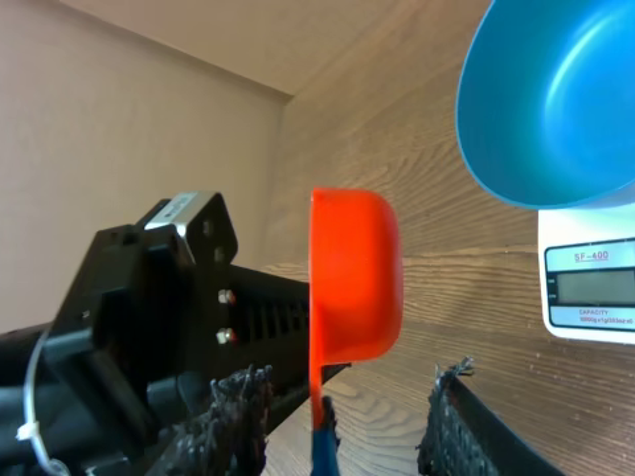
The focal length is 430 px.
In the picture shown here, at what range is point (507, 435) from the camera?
0.063 m

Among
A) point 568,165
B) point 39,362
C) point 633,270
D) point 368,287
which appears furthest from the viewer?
point 568,165

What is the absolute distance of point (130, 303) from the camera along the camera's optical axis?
0.442ft

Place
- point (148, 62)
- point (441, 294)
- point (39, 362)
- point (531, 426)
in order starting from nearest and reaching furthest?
point (39, 362) → point (531, 426) → point (441, 294) → point (148, 62)

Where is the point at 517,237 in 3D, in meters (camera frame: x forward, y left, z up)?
(0.342, -0.166, 0.001)

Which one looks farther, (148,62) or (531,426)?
(148,62)

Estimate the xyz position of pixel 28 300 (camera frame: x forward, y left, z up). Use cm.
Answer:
(76.0, 48.4, -10.6)

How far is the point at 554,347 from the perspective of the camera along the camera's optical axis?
296 mm

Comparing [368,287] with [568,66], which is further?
[568,66]

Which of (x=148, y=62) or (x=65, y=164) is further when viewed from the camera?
(x=148, y=62)

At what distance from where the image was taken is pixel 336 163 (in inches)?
26.88

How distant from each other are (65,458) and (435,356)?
0.328 meters

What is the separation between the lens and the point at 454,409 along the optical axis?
0.241 ft

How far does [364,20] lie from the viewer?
2.122ft

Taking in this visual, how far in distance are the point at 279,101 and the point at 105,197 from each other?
1.331ft

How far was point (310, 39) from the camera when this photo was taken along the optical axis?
0.717 meters

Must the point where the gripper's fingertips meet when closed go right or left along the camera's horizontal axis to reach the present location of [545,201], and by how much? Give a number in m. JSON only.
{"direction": "right", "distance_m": 0.118}

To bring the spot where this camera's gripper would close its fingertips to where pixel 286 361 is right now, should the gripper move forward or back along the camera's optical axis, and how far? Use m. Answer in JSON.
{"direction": "forward", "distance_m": 0.055}

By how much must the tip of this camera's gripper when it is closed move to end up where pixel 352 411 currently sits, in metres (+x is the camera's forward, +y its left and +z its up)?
(0.419, -0.035, -0.174)

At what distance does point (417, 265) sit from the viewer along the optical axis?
0.453 meters

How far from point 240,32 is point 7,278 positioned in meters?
0.562

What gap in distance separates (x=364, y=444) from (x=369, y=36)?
0.574 metres

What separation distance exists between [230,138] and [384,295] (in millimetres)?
843

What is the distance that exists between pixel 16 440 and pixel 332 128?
0.639 metres

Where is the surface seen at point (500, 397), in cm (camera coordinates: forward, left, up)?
(33.0, -14.6, -12.7)

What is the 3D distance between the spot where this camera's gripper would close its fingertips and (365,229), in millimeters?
48

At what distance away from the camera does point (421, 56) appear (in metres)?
0.519
